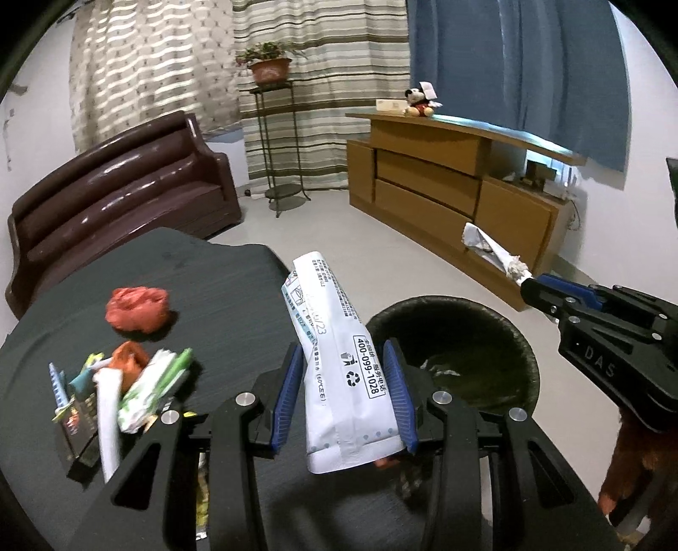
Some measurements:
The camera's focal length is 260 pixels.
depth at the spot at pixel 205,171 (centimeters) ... 154
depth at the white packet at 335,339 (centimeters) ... 10
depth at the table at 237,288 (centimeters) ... 25
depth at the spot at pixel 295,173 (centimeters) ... 188
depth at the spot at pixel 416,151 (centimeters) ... 103
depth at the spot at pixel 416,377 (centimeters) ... 9
